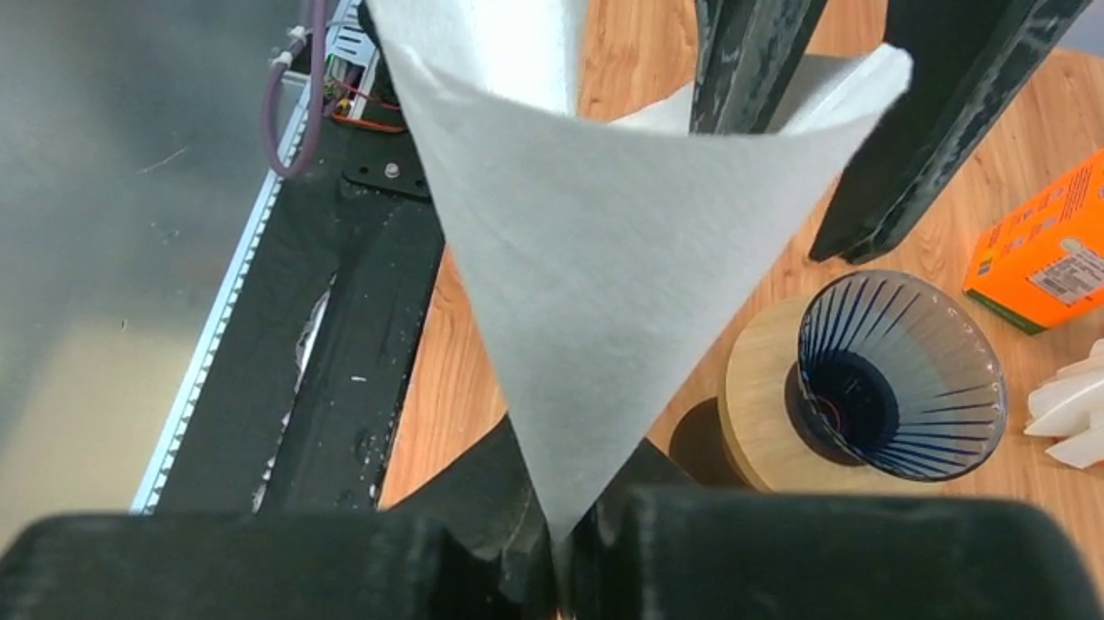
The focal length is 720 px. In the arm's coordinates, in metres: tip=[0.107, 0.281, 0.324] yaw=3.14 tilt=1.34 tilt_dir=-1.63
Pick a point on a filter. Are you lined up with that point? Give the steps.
Filter: at (897, 400)
Going straight down, the gripper lands at: (444, 563)
Gap right in the picture ≈ 0.208 m
Gap up in the picture ≈ 0.063 m
Picture right, in the arm's axes = (cos(yaw), sin(yaw)) = (cos(3.14), sin(3.14)) = (-1.000, 0.002)
Picture up, in the arm's axes = (-sin(yaw), cos(yaw)) = (-0.002, -1.000)
Move = gap right * picture right + gap up * picture up = 0.208 * (-1.000, 0.002) + 0.063 * (-0.002, -1.000) = (-0.208, -0.063) m
Goal = tip + move = (0.107, 0.281) + (-0.208, -0.063) = (-0.101, 0.218) m
Distance to move = sqrt((-0.208)^2 + (-0.063)^2) = 0.217 m
Lined up (within 0.02 m)? 0.217 >= 0.02, so no
